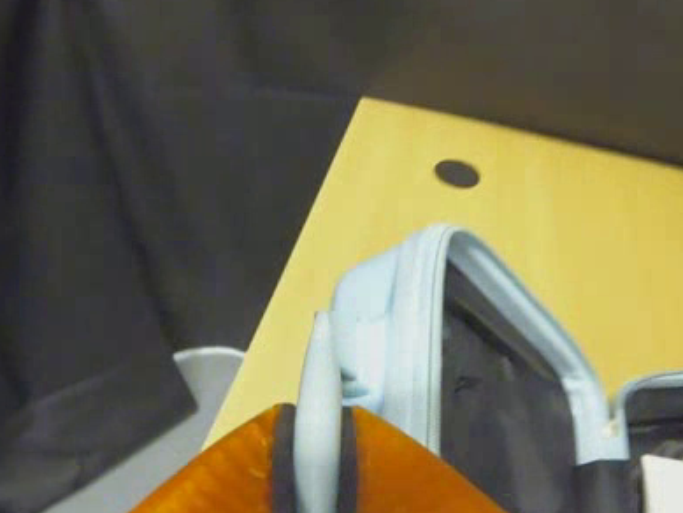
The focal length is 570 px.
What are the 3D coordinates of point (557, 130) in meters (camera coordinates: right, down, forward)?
(0.288, -0.182, 0.688)

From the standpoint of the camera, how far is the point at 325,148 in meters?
0.783

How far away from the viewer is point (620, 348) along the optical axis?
0.453 metres

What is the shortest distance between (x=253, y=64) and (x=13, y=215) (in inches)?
15.47

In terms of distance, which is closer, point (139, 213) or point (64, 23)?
point (64, 23)

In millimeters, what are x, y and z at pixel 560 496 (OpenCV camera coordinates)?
(130, 168, 293)

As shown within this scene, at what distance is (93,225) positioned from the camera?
2.527 feet

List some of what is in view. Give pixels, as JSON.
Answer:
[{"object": "lid handle", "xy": [313, 382]}]

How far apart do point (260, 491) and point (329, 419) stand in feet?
0.103

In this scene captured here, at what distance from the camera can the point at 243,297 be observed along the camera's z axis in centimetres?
103.2

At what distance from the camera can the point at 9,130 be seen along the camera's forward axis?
0.574 meters

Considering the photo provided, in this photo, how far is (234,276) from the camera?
993mm

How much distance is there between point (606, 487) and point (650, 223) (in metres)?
0.406

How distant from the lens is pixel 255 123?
2.503 ft

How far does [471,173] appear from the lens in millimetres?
624

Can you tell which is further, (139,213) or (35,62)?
(139,213)

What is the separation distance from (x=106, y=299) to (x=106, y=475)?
1.235 feet

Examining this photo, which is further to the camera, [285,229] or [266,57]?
[285,229]
